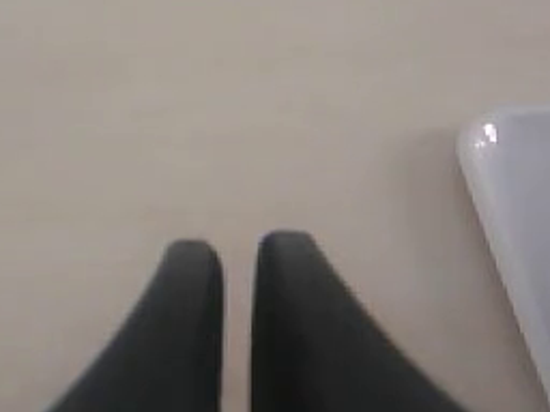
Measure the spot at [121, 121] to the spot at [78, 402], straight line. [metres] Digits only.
0.392

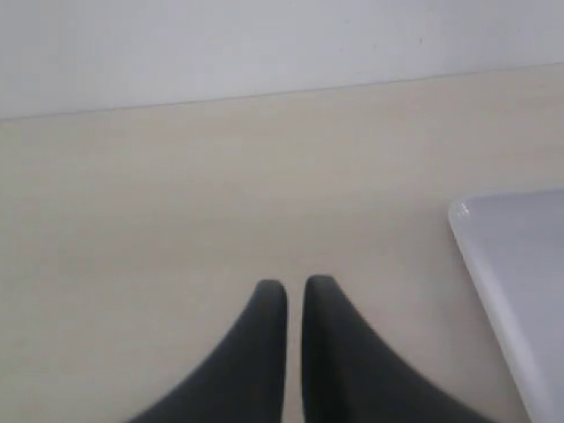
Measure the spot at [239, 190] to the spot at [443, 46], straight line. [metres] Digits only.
0.308

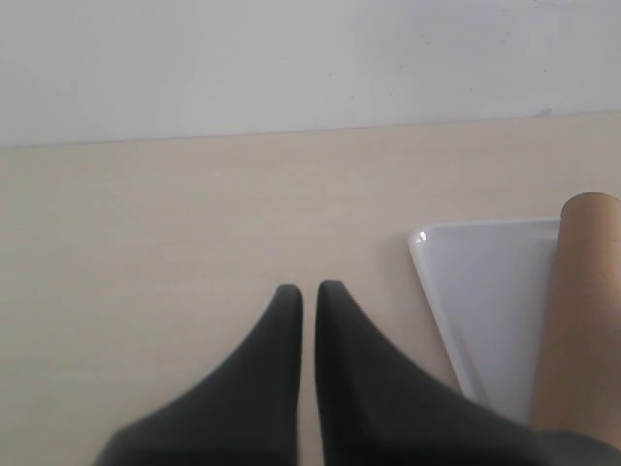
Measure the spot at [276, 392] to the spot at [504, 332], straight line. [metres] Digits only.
0.319

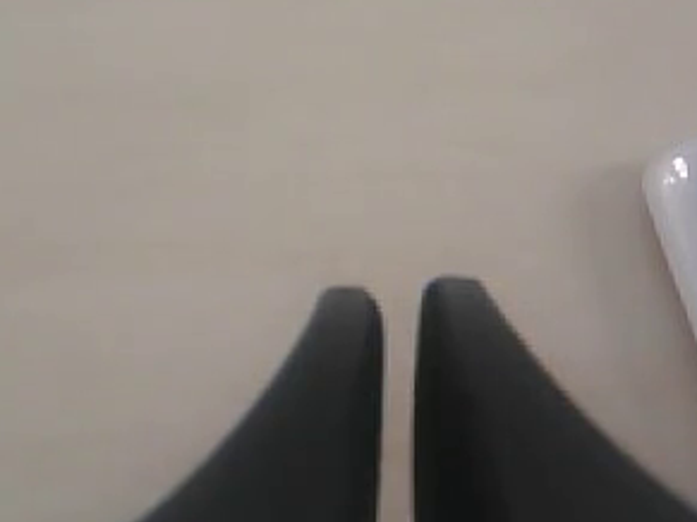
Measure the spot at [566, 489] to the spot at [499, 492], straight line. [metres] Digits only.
0.004

